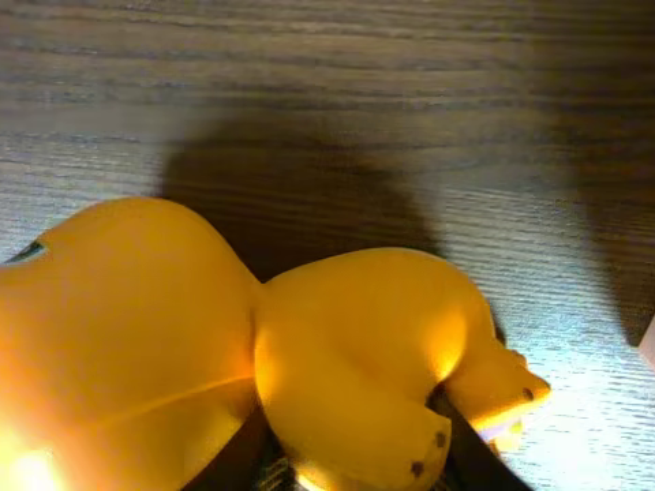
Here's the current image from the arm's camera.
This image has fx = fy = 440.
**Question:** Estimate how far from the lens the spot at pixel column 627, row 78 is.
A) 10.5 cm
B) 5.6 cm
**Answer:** A

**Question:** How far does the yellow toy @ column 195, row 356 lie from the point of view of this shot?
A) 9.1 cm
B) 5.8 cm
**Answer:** A

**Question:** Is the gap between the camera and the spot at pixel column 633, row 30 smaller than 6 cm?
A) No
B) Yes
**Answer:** A

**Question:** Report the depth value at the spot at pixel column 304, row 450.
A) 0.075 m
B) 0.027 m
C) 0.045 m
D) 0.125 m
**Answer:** A

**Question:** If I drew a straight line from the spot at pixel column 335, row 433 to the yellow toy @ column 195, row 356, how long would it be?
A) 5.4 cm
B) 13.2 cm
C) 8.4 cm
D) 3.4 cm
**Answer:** D

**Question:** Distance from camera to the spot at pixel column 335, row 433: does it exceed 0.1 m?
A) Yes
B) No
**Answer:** B

